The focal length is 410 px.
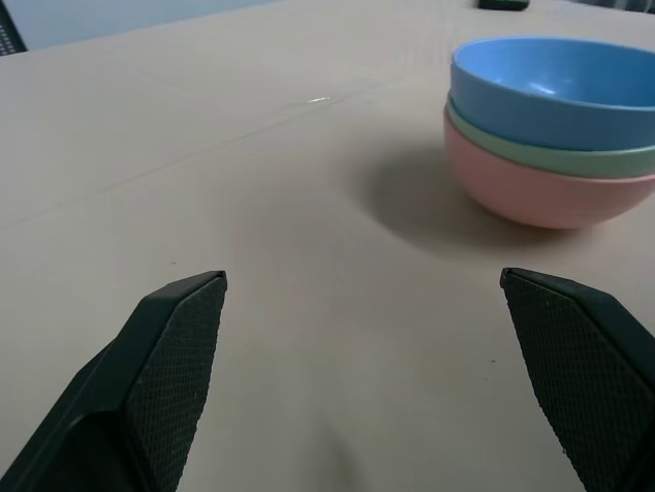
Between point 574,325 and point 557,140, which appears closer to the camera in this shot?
point 574,325

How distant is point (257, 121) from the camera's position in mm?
371

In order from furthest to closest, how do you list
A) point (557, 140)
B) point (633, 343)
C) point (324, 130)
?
point (324, 130)
point (557, 140)
point (633, 343)

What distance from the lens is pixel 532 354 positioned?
8.8cm

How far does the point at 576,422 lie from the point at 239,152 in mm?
301

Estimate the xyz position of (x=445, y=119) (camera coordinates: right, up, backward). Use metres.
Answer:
(0.069, 0.074, -0.238)

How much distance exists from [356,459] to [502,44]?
258 mm

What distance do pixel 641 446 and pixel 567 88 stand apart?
0.876 feet

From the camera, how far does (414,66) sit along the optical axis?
0.471 metres

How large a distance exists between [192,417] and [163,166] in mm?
273

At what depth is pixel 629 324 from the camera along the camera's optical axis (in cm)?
6.7

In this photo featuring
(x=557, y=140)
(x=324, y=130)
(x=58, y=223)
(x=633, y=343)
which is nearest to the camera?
(x=633, y=343)

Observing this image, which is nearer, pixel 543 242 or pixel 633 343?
pixel 633 343

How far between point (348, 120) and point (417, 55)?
0.659 ft

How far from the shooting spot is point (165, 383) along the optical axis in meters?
0.066

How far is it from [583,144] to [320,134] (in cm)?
21.0

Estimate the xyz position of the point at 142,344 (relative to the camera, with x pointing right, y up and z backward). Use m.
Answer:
(-0.029, -0.016, -0.064)

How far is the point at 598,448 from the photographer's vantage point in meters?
0.067

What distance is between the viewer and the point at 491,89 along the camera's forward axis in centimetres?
19.7

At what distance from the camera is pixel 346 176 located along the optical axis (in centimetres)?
29.8

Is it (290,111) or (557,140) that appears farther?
(290,111)

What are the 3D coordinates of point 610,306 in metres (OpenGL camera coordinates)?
(0.050, -0.011, -0.071)

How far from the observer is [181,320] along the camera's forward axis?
7.4 cm
